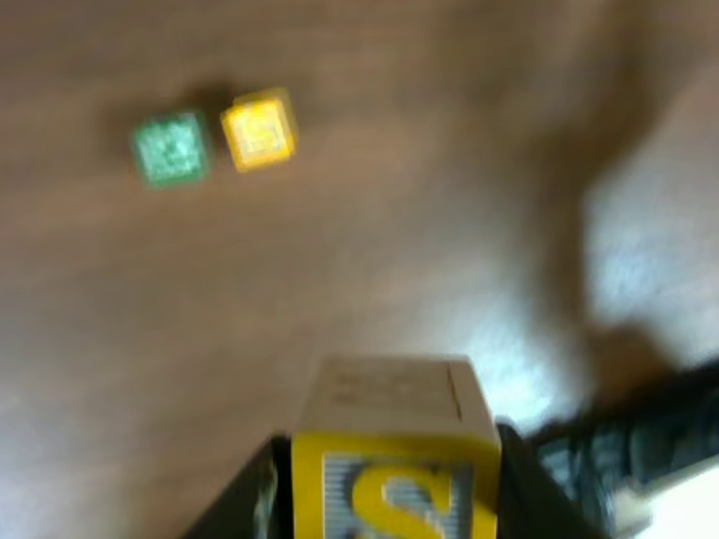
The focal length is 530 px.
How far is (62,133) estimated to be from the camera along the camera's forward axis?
0.29 meters

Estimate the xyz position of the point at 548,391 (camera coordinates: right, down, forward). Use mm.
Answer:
(148, 96, 405)

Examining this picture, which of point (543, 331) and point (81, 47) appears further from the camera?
point (543, 331)

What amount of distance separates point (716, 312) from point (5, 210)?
0.52 m

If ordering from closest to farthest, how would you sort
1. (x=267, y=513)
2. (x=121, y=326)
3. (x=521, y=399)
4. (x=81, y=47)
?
(x=267, y=513)
(x=81, y=47)
(x=121, y=326)
(x=521, y=399)

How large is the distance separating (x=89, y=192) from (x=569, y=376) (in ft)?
1.18

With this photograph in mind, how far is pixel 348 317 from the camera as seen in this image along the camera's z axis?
0.35 m

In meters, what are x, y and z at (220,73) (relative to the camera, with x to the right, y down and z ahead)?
(-0.079, -0.112, 0.304)

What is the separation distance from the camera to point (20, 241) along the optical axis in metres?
0.30

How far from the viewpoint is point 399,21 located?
0.32m

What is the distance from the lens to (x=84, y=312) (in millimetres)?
316

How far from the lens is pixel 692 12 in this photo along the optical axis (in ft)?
1.19

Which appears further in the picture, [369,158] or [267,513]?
[369,158]

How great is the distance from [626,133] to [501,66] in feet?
0.36

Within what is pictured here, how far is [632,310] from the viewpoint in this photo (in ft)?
1.33

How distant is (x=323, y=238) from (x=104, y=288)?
5.30 inches

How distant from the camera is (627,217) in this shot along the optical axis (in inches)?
15.21

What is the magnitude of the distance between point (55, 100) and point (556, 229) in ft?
1.07

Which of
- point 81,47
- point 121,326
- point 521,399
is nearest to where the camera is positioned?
point 81,47

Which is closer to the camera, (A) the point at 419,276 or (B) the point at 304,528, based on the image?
(B) the point at 304,528

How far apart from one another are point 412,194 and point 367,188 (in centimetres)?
3.1

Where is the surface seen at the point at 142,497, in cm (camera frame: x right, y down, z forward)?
(-14.4, 15.2, 35.0)

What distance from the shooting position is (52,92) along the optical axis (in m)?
0.29
